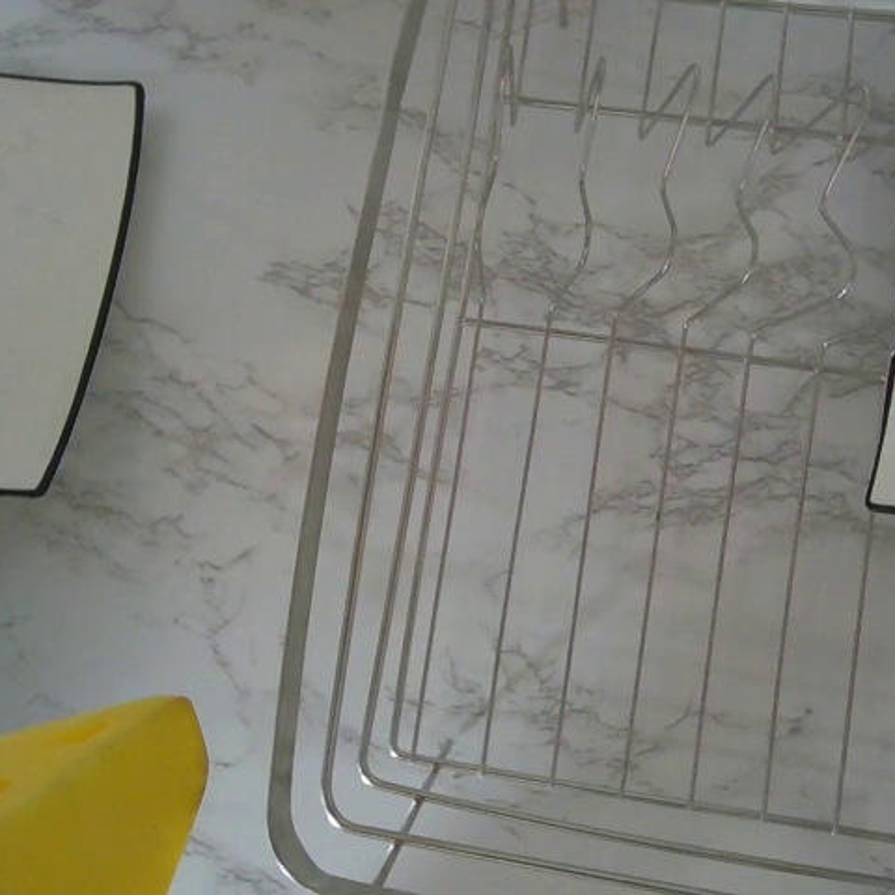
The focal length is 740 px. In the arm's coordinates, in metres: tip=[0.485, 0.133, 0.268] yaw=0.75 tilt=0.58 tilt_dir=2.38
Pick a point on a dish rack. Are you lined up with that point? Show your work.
Dish rack: pixel (616, 642)
Where the gripper would land: (587, 612)
Gap right in the picture: about 0.013 m
Gap up in the picture: about -0.014 m
Picture right, in the arm's axes = (cos(yaw), sin(yaw)) = (cos(0.75), sin(0.75)) = (0.732, 0.682)
Picture up, in the arm's axes = (-sin(yaw), cos(yaw)) = (-0.682, 0.732)
Move = gap right * picture right + gap up * picture up = 0.013 * (0.732, 0.682) + (-0.014) * (-0.682, 0.732) = (0.019, -0.001) m
New position = tip + move = (0.485, 0.133) + (0.019, -0.001) = (0.504, 0.132) m
Distance to move = sqrt(0.019^2 + (-0.001)^2) = 0.019 m
Lined up (within 0.02 m)? 0.019 < 0.02, so yes
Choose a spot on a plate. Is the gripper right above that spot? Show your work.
Plate: pixel (51, 148)
Where the gripper would land: (587, 612)
Gap right in the picture: about -0.279 m
Gap up in the picture: about 0.238 m
Picture right, in the arm's axes = (cos(yaw), sin(yaw)) = (cos(0.75), sin(0.75)) = (0.732, 0.682)
Picture up, in the arm's axes = (-sin(yaw), cos(yaw)) = (-0.682, 0.732)
Move = gap right * picture right + gap up * picture up = -0.279 * (0.732, 0.682) + 0.238 * (-0.682, 0.732) = (-0.367, -0.016) m
New position = tip + move = (0.485, 0.133) + (-0.367, -0.016) = (0.118, 0.117) m
Distance to move = sqrt((-0.367)^2 + (-0.016)^2) = 0.367 m
Lined up (within 0.02 m)? 0.367 >= 0.02, so no
